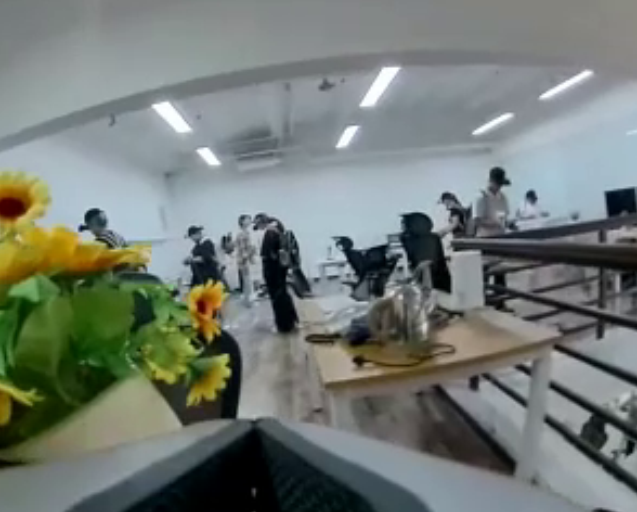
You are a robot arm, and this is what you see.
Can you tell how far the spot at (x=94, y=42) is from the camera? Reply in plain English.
Estimated at 1.58 m.

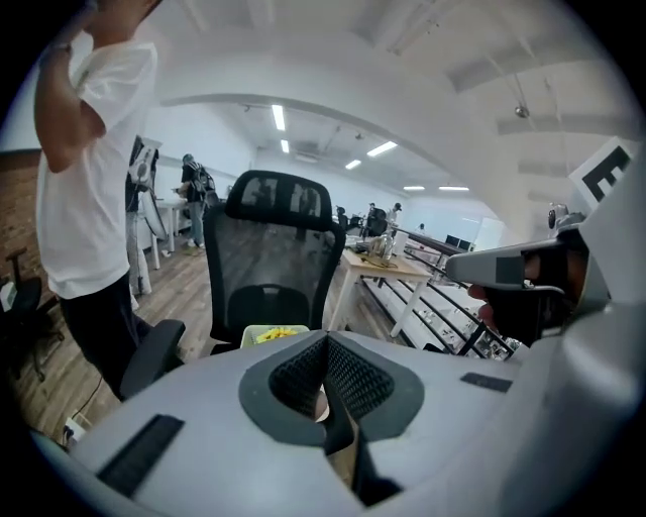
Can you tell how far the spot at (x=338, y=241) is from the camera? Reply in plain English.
Estimated at 0.61 m.

